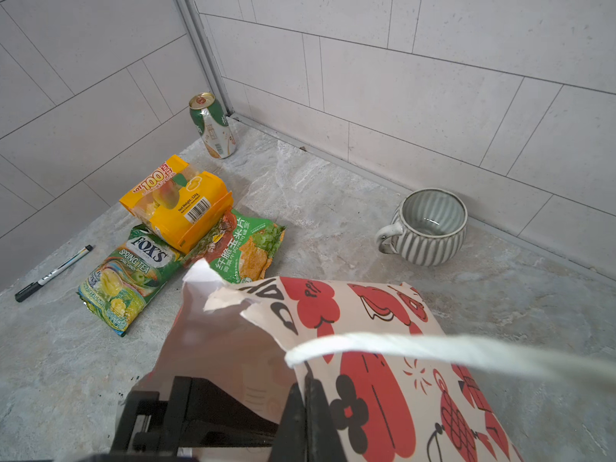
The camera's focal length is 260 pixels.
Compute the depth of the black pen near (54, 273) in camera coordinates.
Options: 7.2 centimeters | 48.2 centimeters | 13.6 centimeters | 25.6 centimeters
48.2 centimeters
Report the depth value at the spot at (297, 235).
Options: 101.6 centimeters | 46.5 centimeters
46.5 centimeters
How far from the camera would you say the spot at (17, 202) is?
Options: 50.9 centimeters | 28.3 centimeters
50.9 centimeters
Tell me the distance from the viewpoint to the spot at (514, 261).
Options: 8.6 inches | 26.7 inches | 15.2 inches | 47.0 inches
15.2 inches
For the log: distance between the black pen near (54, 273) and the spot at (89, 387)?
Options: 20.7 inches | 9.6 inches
9.6 inches
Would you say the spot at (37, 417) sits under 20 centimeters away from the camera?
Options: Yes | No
No
